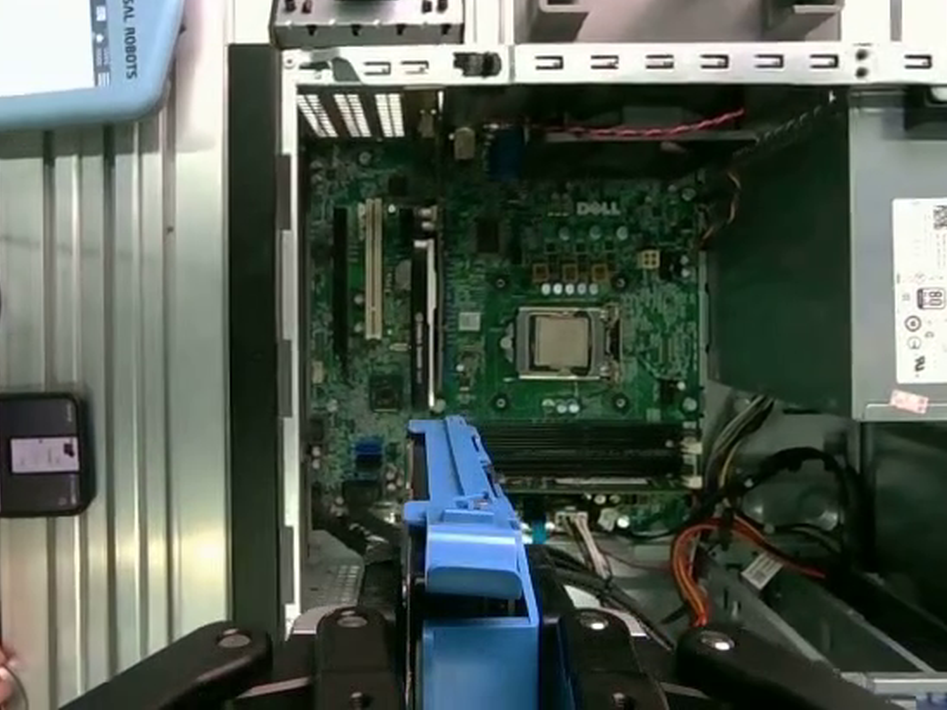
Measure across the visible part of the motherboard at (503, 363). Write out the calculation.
Actual size ≈ 20.2 cm
Edges: (502, 147), (504, 486)
Apparent size = √((504 - 502)² + (486 - 147)²) = 339 px
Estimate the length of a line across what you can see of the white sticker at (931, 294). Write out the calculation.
Actual size ≈ 7.7 cm
Edges: (931, 199), (931, 382)
Apparent size = 382 - 199 = 183 px
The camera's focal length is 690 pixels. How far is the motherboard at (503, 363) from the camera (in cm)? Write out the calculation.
Distance = focal length × actual size / apparent size = 690 × 20.2 / 339 = 41.1 cm
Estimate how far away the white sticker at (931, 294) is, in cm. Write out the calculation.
Distance = focal length × actual size / apparent size = 690 × 7.7 / 183 = 29.0 cm
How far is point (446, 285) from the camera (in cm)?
42.4
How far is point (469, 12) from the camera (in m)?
0.44
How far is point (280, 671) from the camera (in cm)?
10.1
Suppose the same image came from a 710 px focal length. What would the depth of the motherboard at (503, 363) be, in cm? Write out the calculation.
Distance = focal length × actual size / apparent size = 710 × 20.2 / 339 = 42.3 cm
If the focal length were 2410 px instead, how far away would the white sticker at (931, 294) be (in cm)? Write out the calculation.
Distance = focal length × actual size / apparent size = 2410 × 7.7 / 183 = 101.4 cm
